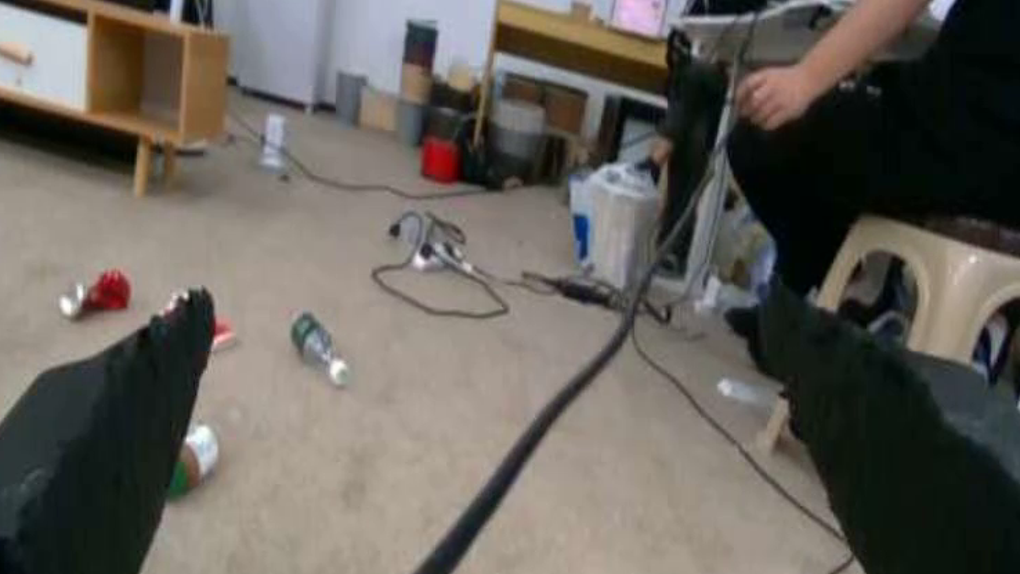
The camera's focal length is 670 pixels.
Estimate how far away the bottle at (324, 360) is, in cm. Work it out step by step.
Actual size ≈ 14.3 cm
Edges: (298, 317), (339, 386)
Size in pixels = √((339 − 298)² + (386 − 317)²) = 80 px
Distance = focal length × actual size / size in pixels = 670 × 14.3 / 80 = 119.8 cm
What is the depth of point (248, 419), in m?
1.087
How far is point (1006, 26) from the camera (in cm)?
113.7
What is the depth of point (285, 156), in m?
2.887
